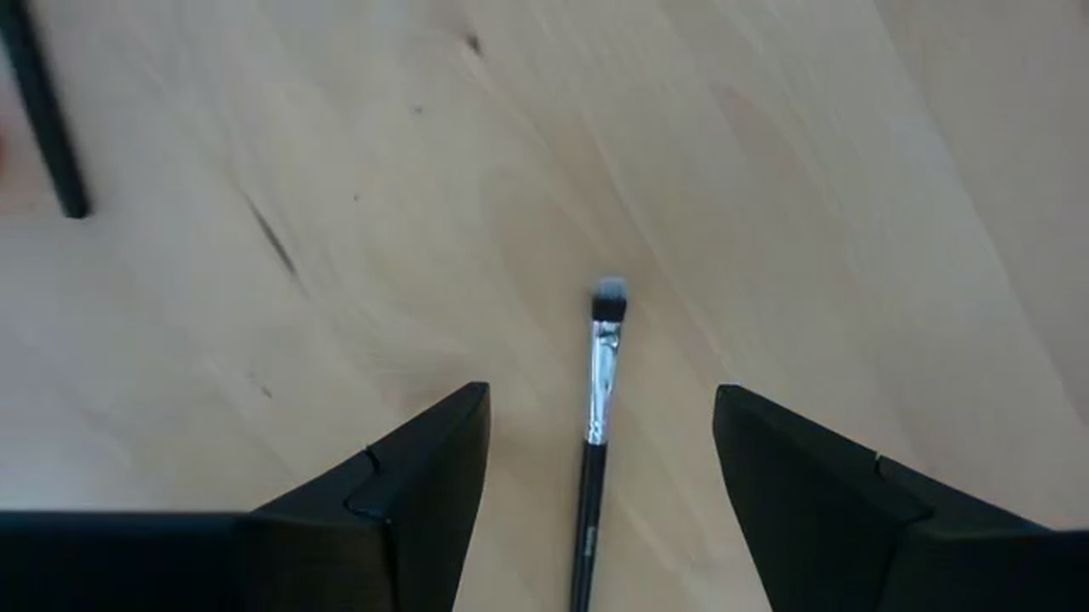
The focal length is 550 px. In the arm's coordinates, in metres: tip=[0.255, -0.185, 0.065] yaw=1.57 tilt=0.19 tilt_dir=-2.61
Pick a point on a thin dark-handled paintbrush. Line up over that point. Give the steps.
Thin dark-handled paintbrush: pixel (594, 451)
Spot straight below the gripper: (602, 333)
Offset right in the image ~ -0.002 m
Offset up in the image ~ -0.040 m
Image right, in the arm's axes = (cos(yaw), sin(yaw)) = (cos(1.57), sin(1.57)) = (0.001, 1.000)
Image up, in the arm's axes = (-sin(yaw), cos(yaw)) = (-1.000, 0.001)
Move = offset right * image right + offset up * image up = -0.002 * (0.001, 1.000) + (-0.040) * (-1.000, 0.001) = (0.040, -0.002) m
Target = tip + move = (0.255, -0.185) + (0.040, -0.002) = (0.295, -0.187) m
Distance to move = sqrt(0.040**2 + (-0.002)**2) = 0.040 m
Lined up before the move (within 0.02 m)? 0.040 >= 0.02, so no
